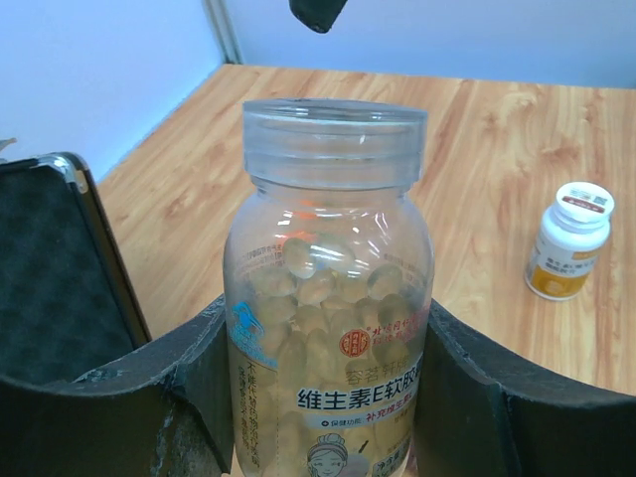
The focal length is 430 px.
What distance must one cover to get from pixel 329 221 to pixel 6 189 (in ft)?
0.942

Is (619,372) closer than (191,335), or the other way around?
(191,335)

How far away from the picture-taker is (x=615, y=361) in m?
0.337

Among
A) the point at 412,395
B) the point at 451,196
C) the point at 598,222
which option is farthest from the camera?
the point at 451,196

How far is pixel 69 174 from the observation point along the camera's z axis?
0.902 ft

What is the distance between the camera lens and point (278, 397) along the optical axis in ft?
0.298

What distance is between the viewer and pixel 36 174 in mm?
276

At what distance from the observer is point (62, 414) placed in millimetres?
45

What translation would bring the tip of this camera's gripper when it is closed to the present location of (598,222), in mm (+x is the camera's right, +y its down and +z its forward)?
(205, -31, 161)

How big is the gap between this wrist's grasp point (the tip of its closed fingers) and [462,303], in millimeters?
284

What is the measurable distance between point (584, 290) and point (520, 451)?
1.277 feet

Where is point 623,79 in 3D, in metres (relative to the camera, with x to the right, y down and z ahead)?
(0.453, -0.235, 0.618)

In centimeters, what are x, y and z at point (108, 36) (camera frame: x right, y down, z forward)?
(-30.3, -29.3, 63.0)

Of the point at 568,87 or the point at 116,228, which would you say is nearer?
the point at 116,228

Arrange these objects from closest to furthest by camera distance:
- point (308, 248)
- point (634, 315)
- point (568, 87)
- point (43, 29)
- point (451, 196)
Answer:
point (308, 248) → point (634, 315) → point (451, 196) → point (43, 29) → point (568, 87)

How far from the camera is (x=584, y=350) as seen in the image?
34.8cm

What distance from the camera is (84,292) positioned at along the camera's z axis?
0.311m

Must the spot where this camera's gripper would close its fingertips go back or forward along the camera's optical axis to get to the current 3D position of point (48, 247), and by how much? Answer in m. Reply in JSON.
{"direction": "forward", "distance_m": 0.150}

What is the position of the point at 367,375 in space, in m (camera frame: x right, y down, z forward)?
(0.010, 0.028, 0.088)

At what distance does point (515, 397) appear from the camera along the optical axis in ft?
0.201

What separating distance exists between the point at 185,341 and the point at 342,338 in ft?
0.114

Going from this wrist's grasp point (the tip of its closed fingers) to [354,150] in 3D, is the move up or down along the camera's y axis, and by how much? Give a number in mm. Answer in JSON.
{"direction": "up", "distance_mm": 34}

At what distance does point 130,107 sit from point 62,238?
457mm

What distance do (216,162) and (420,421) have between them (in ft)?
1.801

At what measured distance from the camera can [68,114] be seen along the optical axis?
0.598m

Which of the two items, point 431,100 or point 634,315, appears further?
point 431,100

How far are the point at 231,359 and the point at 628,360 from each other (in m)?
0.364
